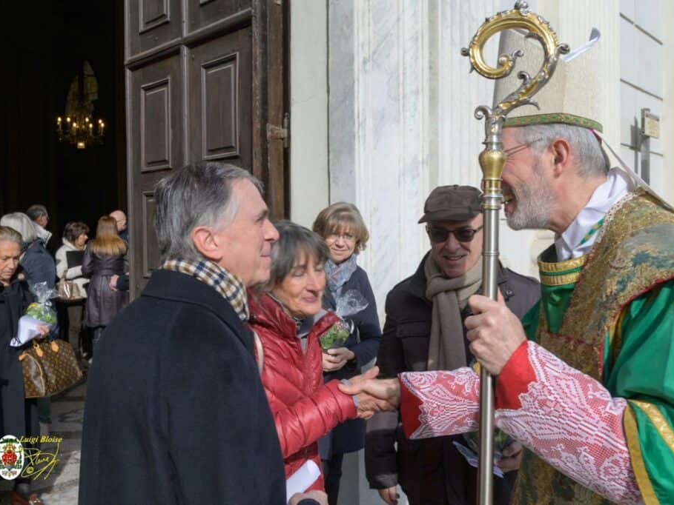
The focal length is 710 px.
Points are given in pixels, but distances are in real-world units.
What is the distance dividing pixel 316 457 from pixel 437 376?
0.61m

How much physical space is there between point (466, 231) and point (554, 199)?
101 centimetres

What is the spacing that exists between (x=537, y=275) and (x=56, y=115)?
12949 mm

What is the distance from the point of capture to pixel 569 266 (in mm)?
1792

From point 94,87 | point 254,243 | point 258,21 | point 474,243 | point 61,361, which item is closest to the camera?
point 254,243

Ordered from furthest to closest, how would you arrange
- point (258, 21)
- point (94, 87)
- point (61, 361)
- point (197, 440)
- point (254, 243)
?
1. point (94, 87)
2. point (61, 361)
3. point (258, 21)
4. point (254, 243)
5. point (197, 440)

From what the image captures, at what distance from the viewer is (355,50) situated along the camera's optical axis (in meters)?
3.85

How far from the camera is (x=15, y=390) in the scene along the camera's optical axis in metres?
4.52

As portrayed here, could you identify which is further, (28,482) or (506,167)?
(28,482)

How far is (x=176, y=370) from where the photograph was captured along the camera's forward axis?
1427 mm

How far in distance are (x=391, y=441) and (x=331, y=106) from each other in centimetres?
195

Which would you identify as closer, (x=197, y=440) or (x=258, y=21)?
(x=197, y=440)

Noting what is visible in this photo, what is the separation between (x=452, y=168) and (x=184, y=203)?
2.61m

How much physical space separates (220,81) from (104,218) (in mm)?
4072

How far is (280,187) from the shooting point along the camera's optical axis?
4.12 meters

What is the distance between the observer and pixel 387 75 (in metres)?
3.88

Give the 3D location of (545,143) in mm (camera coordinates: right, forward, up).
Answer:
(522, 1777, 274)

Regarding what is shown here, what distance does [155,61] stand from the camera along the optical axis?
182 inches

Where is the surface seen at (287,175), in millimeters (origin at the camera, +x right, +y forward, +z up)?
(-290, 4165, 448)

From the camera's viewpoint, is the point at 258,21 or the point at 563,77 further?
the point at 258,21

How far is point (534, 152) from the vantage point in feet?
5.88

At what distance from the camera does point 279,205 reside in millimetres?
4119

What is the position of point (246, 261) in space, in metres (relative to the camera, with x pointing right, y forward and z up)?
(-0.22, 1.73, -0.02)
